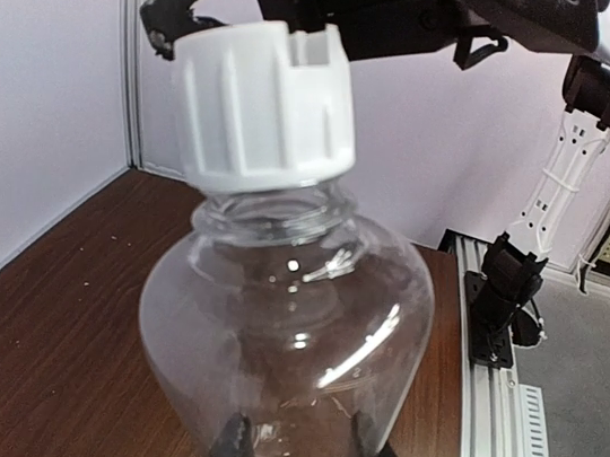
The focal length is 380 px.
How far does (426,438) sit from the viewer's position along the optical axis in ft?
1.230

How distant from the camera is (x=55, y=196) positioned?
1.993 ft

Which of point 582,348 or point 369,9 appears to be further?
point 582,348

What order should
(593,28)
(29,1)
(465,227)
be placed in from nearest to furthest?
(593,28) < (29,1) < (465,227)

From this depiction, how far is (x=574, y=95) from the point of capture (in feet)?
1.148

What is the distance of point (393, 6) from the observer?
0.118 metres

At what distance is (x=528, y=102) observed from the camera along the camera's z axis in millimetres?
554

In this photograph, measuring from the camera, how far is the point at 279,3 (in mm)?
125

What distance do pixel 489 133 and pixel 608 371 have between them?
46.2 cm

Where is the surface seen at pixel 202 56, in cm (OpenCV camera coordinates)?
(-1.5, -2.5, 5.0)

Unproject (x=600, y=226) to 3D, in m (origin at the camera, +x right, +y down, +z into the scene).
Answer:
(0.587, -0.006, 0.600)

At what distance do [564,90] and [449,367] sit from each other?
0.383 meters

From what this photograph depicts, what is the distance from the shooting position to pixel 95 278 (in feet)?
1.656

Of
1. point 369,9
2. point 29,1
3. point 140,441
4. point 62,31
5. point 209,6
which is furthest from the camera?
point 209,6

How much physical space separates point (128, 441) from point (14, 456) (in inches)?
5.36

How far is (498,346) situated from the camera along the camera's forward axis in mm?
486

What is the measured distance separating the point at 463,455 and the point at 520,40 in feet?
1.420

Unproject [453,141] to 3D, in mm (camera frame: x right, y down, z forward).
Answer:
(264, -154, 631)

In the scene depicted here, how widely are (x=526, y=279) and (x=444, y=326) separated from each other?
14.4cm

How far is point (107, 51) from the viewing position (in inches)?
24.87

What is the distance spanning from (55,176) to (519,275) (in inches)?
30.35

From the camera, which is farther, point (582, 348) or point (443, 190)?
point (443, 190)

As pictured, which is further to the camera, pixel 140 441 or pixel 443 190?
pixel 443 190
